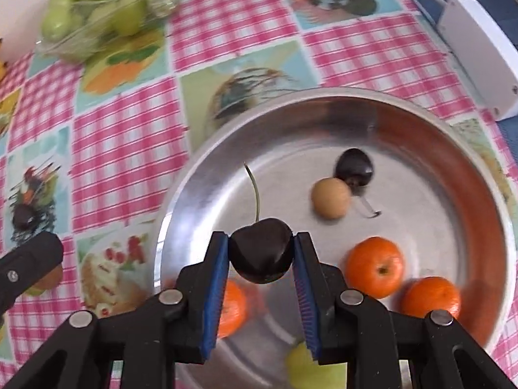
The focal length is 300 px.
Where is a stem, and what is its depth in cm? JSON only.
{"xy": [244, 164], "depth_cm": 21.3}
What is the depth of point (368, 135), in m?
0.20
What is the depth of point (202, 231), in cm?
20.2
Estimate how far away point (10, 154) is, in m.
0.28
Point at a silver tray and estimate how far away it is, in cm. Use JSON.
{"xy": [440, 201], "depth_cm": 18.2}
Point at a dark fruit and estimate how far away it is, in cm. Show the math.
Position in the image: (260, 248)
Opposite edges: (252, 224), (274, 280)
Apparent span = √((274 - 252)² + (280 - 224)²) = 60 px
Real span ≈ 2.4 cm
Distance = focal length · real span / apparent span = 300 · 2.4 / 60 = 12.0 cm
